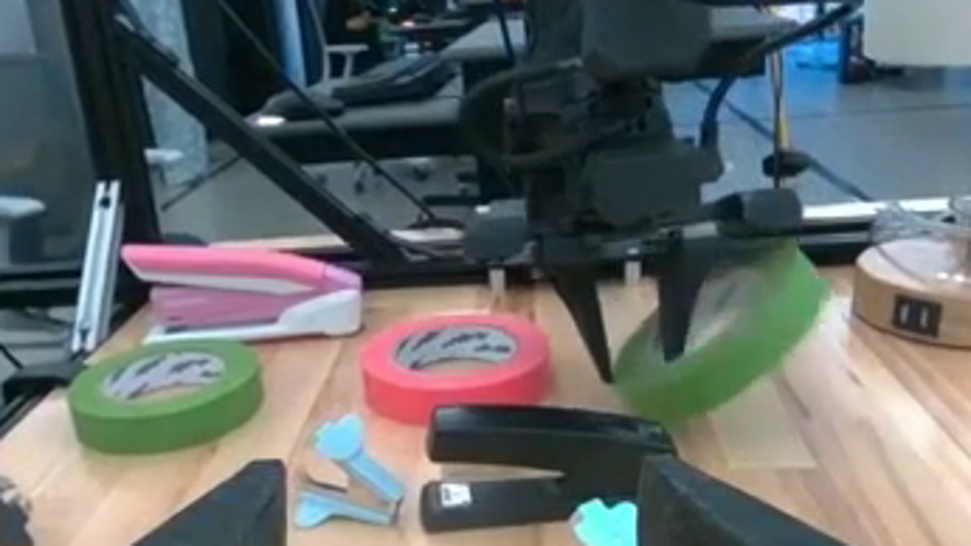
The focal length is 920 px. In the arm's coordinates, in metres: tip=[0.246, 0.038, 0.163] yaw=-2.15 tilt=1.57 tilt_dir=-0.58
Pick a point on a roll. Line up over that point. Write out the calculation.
Roll: at (724, 333)
Going straight down, the gripper lands: below the image
Offset right in the image: about 0.152 m
Offset up in the image: about 0.337 m
Image right, in the arm's axes = (cos(yaw), sin(yaw)) = (cos(-2.15), sin(-2.15)) = (-0.547, -0.837)
Image up, in the arm's axes = (-sin(yaw), cos(yaw)) = (0.837, -0.547)
Move = offset right * image right + offset up * image up = 0.152 * (-0.547, -0.837) + 0.337 * (0.837, -0.547) = (0.199, -0.312) m
Goal = tip + move = (0.246, 0.038) + (0.199, -0.312) = (0.445, -0.274) m
Length of the move = sqrt(0.199^2 + (-0.312)^2) = 0.370 m
Lined up to begin with (within 0.02 m)? 0.370 >= 0.02, so no
